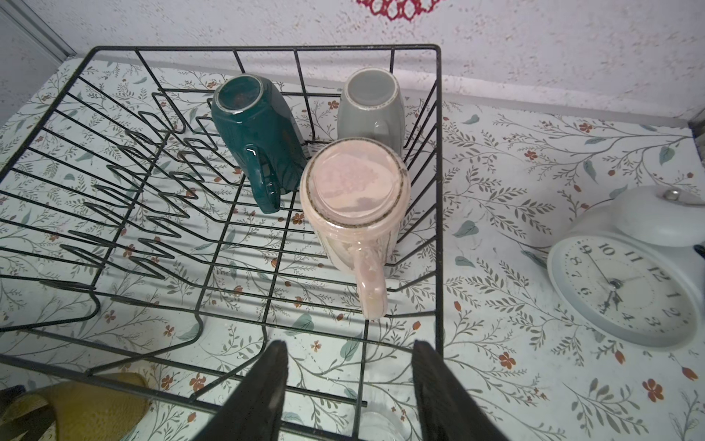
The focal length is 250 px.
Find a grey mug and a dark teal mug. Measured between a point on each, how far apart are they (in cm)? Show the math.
Grey mug: at (371, 103), depth ≈ 23.4 cm
Dark teal mug: at (256, 129), depth ≈ 23.8 cm
Offset in the image plane ≈ 11.3 cm
Depth offset = 23.8 − 23.4 = 0.4 cm
Distance = √(offset in the image plane² + depth offset²) = √(11.3² + 0.4²) = 11.3 cm
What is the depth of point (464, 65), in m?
0.388
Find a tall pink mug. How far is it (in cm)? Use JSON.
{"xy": [355, 190], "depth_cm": 18.1}
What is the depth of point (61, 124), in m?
0.447
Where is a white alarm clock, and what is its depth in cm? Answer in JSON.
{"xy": [625, 283], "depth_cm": 20.8}
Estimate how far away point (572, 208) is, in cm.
30.5
